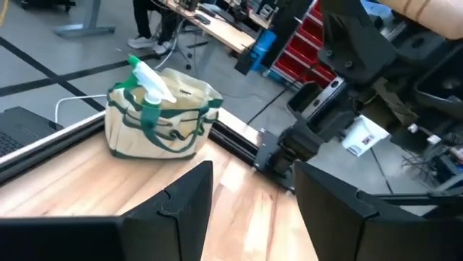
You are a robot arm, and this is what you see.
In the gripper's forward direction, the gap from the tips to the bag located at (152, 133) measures 218 millimetres.
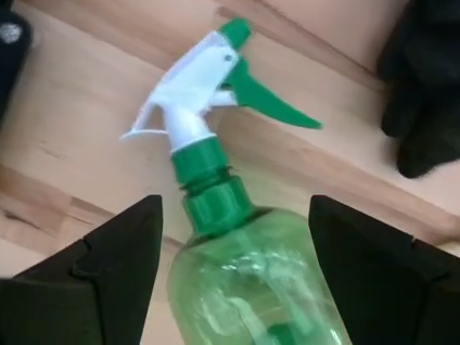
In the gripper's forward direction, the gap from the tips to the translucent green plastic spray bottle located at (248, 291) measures 32 millimetres.
